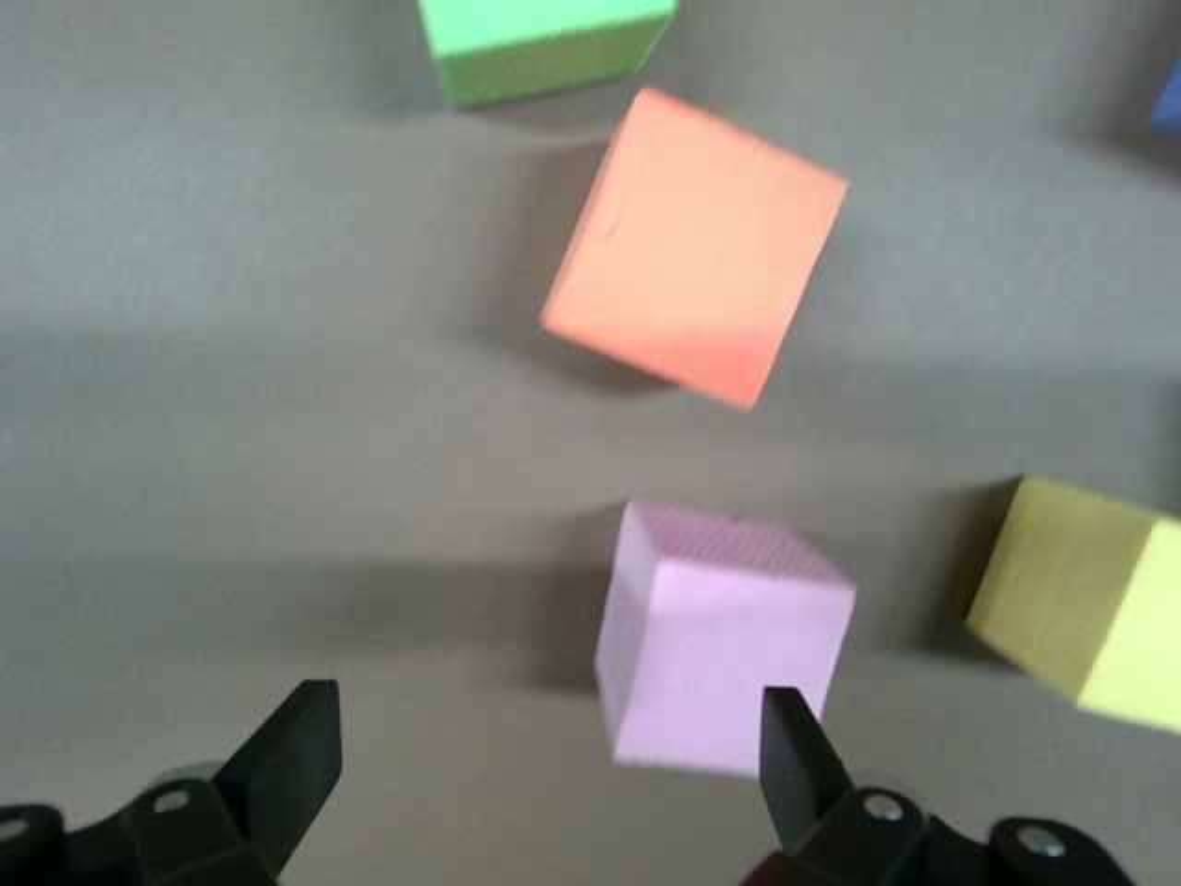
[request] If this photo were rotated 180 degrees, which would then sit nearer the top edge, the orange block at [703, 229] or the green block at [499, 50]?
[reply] the orange block
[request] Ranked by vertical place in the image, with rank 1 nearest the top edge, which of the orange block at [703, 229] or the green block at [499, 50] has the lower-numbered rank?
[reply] the green block
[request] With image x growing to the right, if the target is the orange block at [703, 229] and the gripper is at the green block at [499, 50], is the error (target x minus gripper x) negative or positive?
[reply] positive
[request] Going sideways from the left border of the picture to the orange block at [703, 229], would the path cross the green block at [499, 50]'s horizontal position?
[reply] yes
